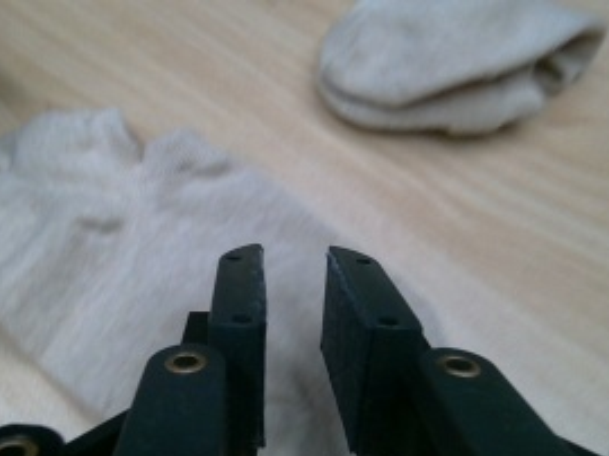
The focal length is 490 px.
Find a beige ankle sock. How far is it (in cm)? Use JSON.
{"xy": [452, 66], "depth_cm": 15.0}
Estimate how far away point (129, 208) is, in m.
0.145
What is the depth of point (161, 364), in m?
0.070
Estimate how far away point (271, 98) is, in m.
0.184
